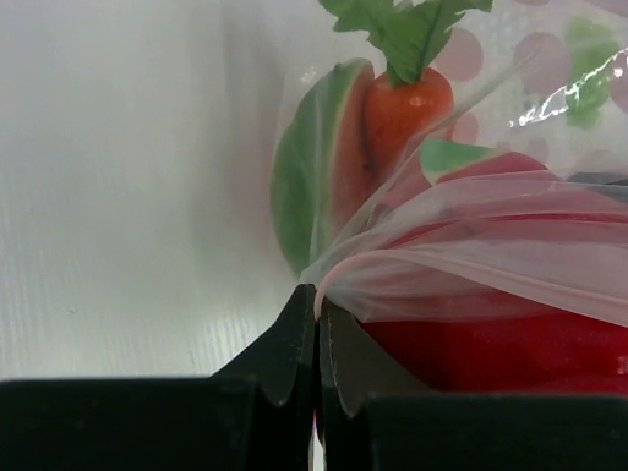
Operator: Which is farther away in this picture, the spot at pixel <189, 209> or the spot at pixel <229, 431>?
Robot: the spot at pixel <189, 209>
Operator: Which is farther away in this picture, the spot at pixel <118, 458> or the spot at pixel <120, 173>?
Robot: the spot at pixel <120, 173>
Operator: Between the spot at pixel <229, 431> and the spot at pixel <120, 173>, how far is it?
Robot: 23.2 centimeters
Operator: What depth does the camera see the spot at pixel <92, 329> at?
Robot: 23.8 centimeters
Operator: Range to the spot at pixel <80, 352>?
Robot: 23.6 centimeters
Operator: Compute the norm of the vector from the spot at pixel <189, 209> to the spot at pixel <80, 352>.
Robot: 9.1 centimeters
